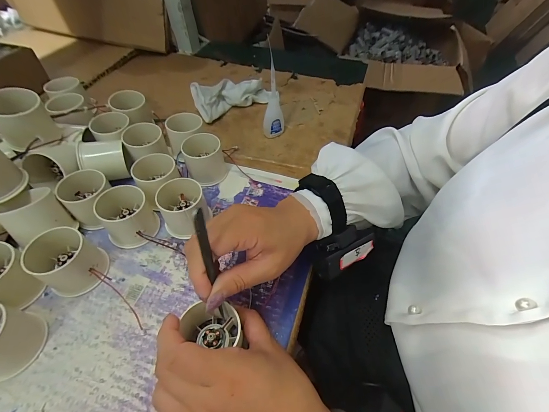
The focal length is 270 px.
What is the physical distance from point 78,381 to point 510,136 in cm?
41.1

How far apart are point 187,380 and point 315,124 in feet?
1.327

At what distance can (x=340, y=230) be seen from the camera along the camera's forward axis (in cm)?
27.7

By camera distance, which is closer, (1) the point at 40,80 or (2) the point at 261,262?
(2) the point at 261,262

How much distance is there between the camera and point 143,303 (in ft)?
0.890

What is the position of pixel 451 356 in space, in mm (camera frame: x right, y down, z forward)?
(121, 103, 182)

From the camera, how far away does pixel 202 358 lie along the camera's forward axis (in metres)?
0.181

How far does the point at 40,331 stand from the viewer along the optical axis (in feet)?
0.820

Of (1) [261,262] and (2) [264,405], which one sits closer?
(2) [264,405]

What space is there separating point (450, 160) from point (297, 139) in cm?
22.4

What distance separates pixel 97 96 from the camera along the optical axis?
1.676ft

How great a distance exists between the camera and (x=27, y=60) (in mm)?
466

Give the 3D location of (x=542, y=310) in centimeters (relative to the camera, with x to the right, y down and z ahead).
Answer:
(15.1, 5.9, 15.1)

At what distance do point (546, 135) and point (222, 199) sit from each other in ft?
1.027

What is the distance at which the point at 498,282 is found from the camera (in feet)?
0.584

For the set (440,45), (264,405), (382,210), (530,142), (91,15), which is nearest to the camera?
(264,405)

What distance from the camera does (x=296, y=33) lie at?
3.601ft

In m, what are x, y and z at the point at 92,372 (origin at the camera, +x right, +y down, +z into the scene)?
(-0.158, 0.145, 0.232)

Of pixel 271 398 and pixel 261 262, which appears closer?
pixel 271 398

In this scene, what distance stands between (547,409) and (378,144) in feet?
0.922

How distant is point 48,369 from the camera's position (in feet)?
0.770

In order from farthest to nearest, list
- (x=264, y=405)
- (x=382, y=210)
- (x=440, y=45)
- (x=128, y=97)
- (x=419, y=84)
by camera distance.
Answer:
(x=440, y=45), (x=419, y=84), (x=128, y=97), (x=382, y=210), (x=264, y=405)

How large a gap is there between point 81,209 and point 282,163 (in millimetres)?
262
